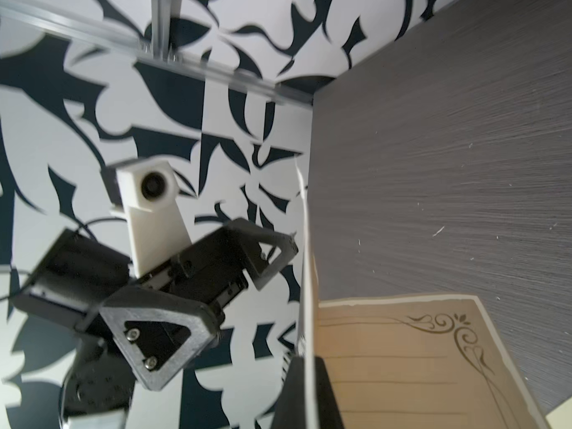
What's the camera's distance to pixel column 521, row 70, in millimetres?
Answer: 314
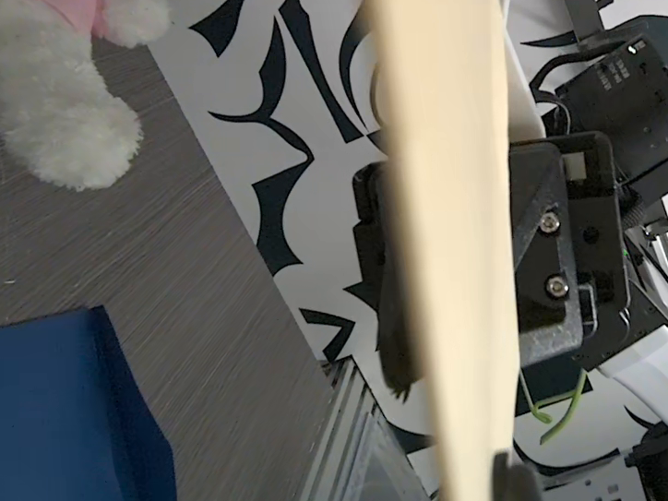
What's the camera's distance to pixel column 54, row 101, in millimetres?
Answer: 427
